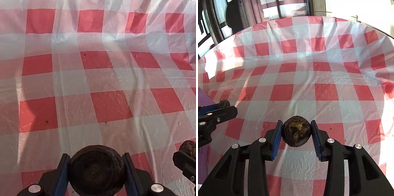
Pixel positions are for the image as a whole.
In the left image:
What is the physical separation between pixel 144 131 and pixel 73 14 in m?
0.261

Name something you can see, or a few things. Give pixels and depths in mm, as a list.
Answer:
- dark round fruit (96,175): 95 mm
- checkered bench (97,82): 279 mm

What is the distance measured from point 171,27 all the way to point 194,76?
0.138 m

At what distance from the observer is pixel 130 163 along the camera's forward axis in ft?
0.325

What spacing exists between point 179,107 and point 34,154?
0.259m

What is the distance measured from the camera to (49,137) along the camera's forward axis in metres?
0.207

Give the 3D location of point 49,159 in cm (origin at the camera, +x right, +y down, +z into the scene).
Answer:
(-6.1, 7.7, 18.8)

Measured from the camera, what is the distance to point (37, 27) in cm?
28.9

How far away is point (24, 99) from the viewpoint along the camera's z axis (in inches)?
9.37

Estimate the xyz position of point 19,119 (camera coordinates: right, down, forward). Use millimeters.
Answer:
(-114, 29, 215)

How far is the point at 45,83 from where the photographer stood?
0.861ft

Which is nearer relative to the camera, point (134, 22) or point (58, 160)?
point (58, 160)

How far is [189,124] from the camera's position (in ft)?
0.842

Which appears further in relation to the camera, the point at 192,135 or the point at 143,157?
the point at 192,135

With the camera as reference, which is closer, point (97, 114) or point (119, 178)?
point (119, 178)

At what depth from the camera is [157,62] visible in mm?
349

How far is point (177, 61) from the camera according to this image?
0.371 m

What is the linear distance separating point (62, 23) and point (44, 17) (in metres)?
0.040
